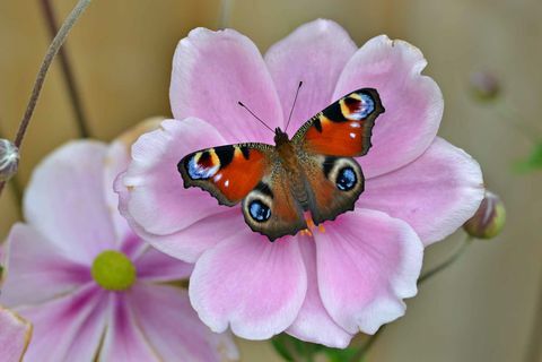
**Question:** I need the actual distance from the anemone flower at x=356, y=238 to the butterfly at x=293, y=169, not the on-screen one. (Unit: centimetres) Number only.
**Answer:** 3.7

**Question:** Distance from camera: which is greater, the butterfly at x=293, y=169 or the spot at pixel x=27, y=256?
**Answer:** spot at pixel x=27, y=256

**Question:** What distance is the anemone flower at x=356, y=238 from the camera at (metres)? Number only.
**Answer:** 0.354

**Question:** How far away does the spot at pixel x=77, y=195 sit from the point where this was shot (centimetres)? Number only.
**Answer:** 39.7

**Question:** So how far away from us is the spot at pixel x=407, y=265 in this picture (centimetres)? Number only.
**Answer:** 32.9

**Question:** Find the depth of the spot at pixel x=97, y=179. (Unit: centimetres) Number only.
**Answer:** 39.6

